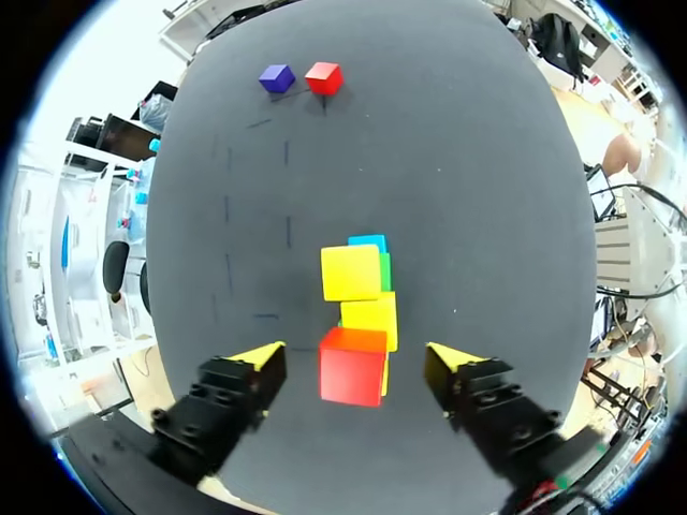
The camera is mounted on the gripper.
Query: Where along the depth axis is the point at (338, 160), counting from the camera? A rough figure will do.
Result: 21 cm
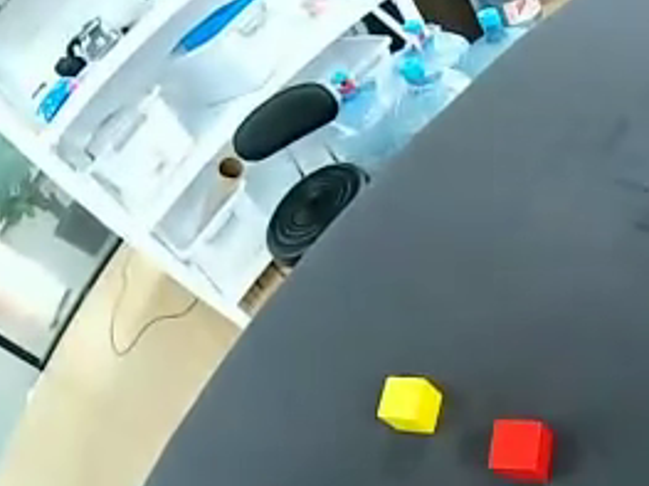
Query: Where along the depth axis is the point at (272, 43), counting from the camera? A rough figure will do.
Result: 150 cm
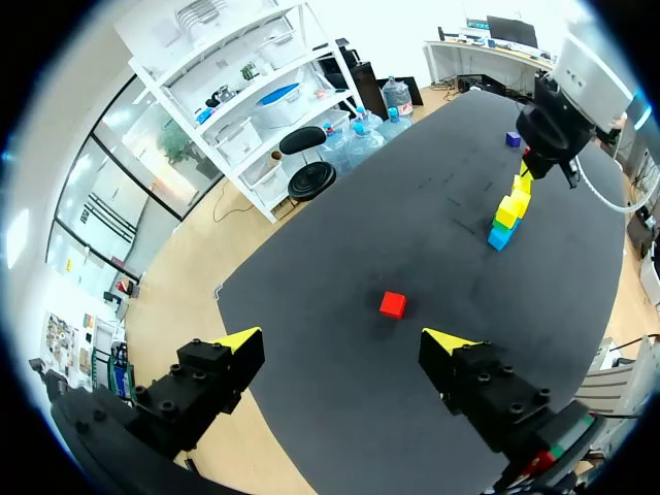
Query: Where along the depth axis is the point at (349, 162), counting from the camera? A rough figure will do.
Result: 136 cm
